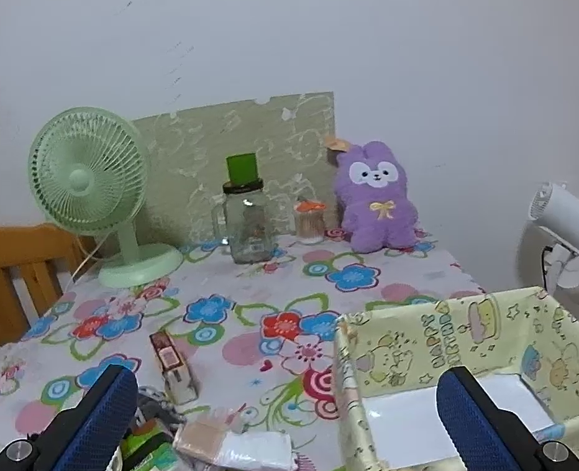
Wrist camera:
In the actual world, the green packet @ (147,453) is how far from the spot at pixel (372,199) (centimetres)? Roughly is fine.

53 cm.

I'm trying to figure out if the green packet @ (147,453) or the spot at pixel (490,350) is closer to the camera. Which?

The green packet @ (147,453).

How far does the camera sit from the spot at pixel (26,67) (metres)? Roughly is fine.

0.65 m.

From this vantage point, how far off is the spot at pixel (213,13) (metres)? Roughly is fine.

0.65 m.

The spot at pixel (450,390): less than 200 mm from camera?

Yes.

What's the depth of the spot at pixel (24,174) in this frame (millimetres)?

732 mm.

